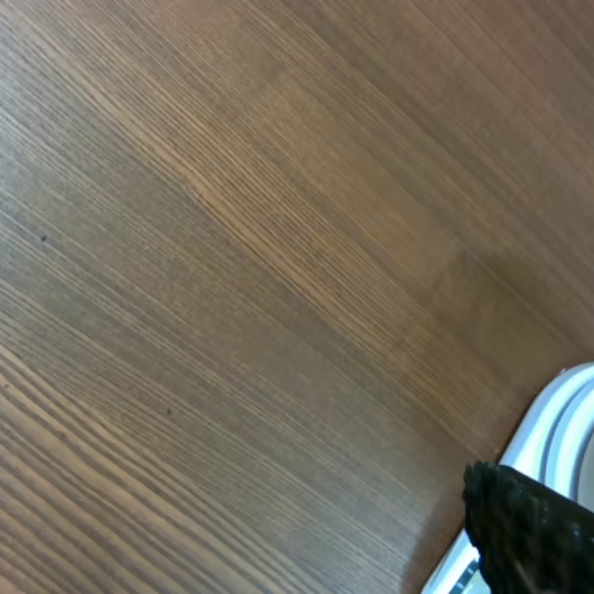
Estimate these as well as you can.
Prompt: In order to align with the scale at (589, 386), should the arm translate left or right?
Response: right

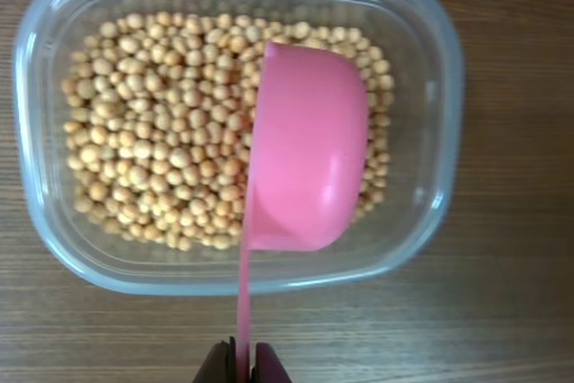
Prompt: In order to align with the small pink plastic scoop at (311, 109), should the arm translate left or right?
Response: right

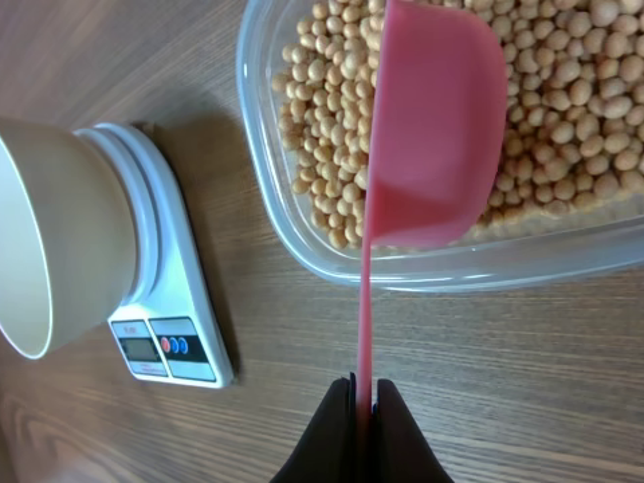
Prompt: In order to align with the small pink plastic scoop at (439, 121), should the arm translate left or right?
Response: right

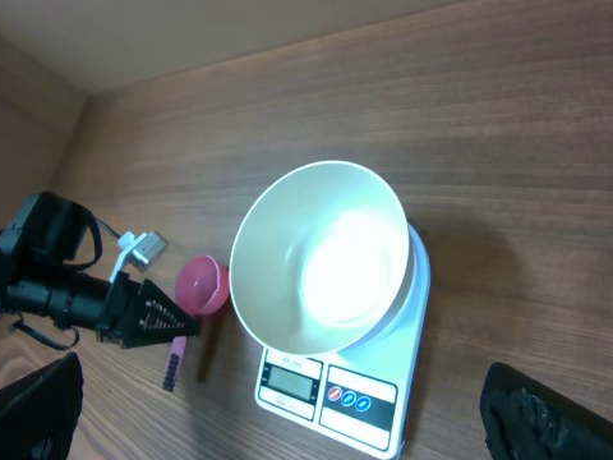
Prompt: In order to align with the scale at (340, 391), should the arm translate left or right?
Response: right

